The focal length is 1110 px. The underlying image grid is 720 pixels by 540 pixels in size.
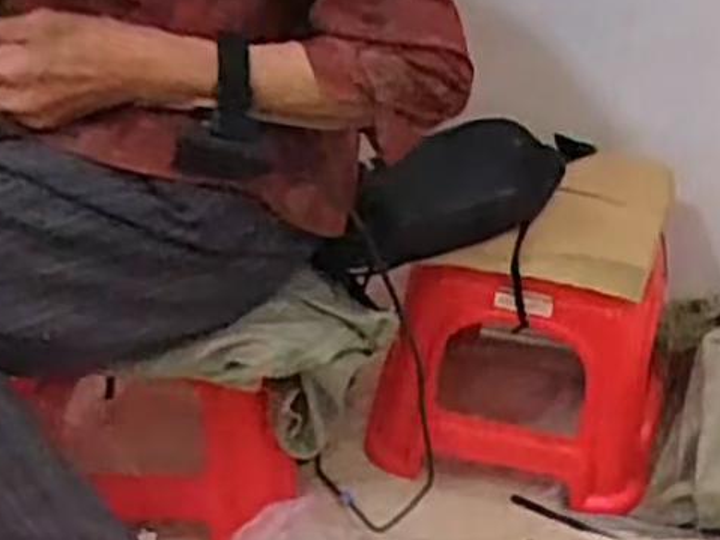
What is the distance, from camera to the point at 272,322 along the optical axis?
95.5 cm

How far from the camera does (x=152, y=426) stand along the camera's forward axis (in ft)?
3.862

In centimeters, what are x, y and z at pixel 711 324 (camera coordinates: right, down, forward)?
(41.0, 6.4, 124.9)

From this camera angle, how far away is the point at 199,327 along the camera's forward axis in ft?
2.991

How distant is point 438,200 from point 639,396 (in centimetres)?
31.6

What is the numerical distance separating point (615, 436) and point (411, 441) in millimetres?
241

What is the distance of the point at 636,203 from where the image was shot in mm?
1195

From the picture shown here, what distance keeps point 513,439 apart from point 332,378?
0.216 m

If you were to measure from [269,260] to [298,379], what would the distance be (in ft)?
0.351

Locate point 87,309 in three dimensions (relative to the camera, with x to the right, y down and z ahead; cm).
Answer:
(-19.3, 3.0, 82.7)

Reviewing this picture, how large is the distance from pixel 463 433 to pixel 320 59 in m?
0.455

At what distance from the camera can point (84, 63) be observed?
0.801m

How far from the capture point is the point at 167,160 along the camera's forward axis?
0.832 m

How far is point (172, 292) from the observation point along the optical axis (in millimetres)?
878

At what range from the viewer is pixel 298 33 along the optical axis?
86.5 cm

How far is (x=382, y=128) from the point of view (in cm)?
89.6

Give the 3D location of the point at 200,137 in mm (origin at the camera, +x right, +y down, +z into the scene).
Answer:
(-114, -95, 841)
